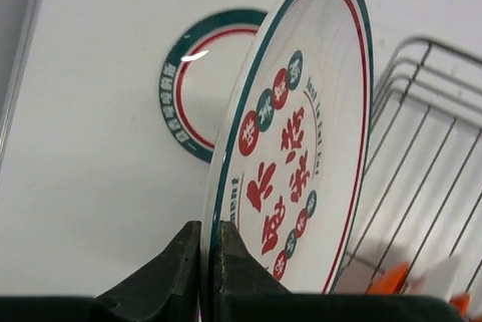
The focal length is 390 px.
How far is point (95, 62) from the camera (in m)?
0.526
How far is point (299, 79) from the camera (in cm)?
18.1
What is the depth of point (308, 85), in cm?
18.9
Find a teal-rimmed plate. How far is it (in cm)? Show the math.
Position in the image: (200, 71)
Endpoints: (175, 140), (225, 10)
Apparent size = √((225 − 175)² + (140 − 10)²) = 139 px
Actual size ≈ 17.9 cm
Distance from the camera = focal length × actual size ÷ apparent size = 390 × 17.9 ÷ 139 = 50.2 cm
